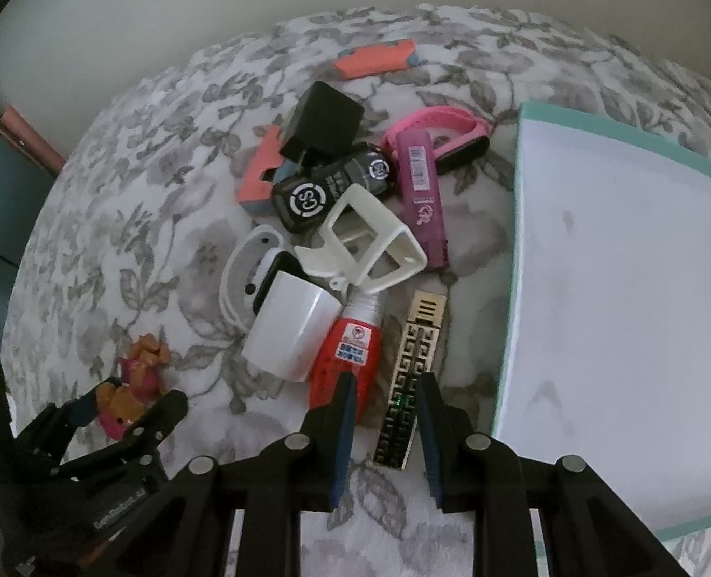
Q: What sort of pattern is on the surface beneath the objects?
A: Grey and white floral
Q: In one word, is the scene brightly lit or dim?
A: Dim
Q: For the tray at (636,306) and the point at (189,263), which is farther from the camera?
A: The point at (189,263).
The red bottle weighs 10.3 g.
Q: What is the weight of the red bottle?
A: 10.3 g
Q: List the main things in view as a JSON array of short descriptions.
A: ["black gripper jaws", "red bottle", "gold patterned bar", "white cylinder", "white open frame", "black bottle", "black block", "purple stick-shaped item", "pink and black band", "white loop with a black part", "orange and blue pieces", "orange and pink item", "white board or tray with a teal rim"]
